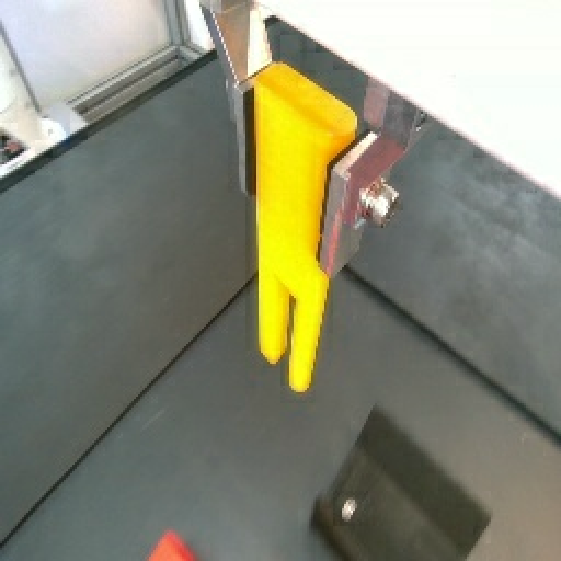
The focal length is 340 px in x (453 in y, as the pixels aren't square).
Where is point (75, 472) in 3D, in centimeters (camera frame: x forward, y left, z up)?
(36.1, 21.0, -15.1)

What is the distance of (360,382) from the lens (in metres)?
0.401

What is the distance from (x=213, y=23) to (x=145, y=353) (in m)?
0.336

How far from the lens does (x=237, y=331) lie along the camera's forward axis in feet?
1.441

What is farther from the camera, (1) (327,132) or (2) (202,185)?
(2) (202,185)

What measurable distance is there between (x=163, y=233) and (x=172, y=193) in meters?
0.038

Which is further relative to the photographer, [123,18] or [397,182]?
[123,18]

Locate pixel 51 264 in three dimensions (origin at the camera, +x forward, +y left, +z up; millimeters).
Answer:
(348, 228, 15)

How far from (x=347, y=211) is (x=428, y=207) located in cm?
35.4

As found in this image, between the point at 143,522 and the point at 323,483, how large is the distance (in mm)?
181

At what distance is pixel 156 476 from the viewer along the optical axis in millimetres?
357

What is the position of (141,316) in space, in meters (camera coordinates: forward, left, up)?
(0.395, 0.153, -0.029)

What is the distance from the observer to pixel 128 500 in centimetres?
34.6

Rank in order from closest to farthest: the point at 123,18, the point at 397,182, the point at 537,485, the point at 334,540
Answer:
the point at 334,540 → the point at 537,485 → the point at 397,182 → the point at 123,18

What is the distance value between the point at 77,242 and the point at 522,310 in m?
0.483

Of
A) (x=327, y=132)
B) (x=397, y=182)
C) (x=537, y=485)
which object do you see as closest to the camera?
(x=327, y=132)

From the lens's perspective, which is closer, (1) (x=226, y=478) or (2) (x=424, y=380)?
(1) (x=226, y=478)

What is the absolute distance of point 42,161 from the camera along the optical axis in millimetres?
351

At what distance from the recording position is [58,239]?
35.1 cm

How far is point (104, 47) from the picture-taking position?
2.592 ft

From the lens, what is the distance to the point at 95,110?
0.778 m

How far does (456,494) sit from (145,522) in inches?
11.65

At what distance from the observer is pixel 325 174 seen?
122mm
